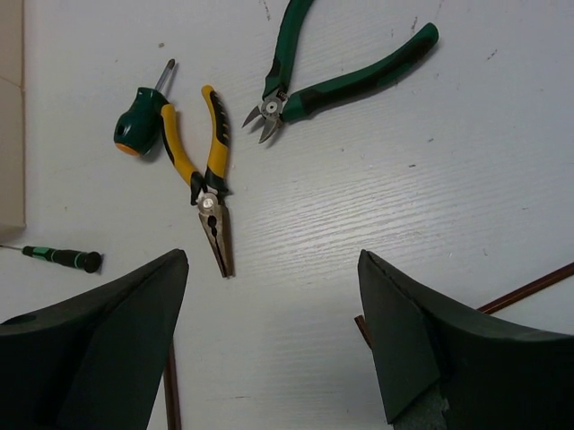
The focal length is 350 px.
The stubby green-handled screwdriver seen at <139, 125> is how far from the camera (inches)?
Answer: 11.8 inches.
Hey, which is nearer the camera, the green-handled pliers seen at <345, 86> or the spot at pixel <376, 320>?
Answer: The spot at pixel <376, 320>.
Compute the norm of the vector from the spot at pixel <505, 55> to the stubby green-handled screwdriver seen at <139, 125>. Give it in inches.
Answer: 11.2 inches.
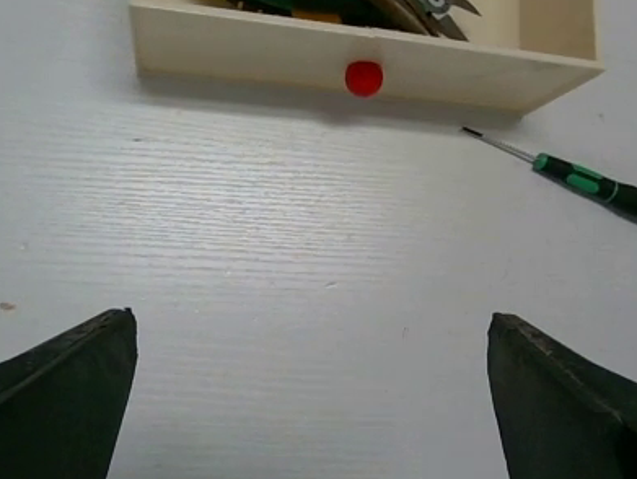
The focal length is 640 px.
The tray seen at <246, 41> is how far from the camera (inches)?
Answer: 11.4 inches.
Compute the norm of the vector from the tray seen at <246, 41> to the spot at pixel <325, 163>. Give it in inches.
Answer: 3.3 inches.
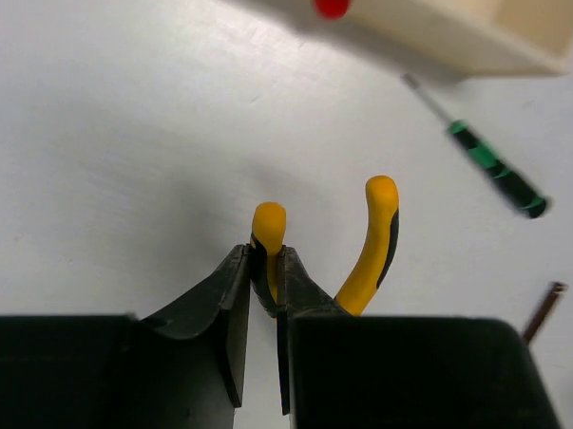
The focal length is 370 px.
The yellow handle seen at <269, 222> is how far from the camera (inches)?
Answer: 5.3 inches.
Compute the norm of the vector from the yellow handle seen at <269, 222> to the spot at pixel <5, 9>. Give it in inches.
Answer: 7.3 inches.
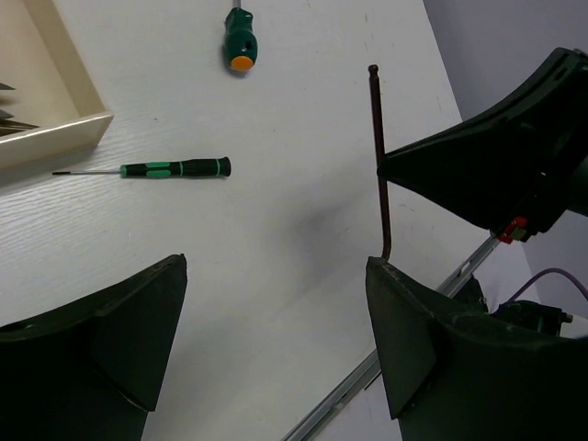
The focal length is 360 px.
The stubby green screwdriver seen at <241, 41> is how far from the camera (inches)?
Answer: 13.8 inches.
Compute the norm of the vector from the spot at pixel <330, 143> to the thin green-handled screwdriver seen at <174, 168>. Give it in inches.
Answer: 8.1 inches.
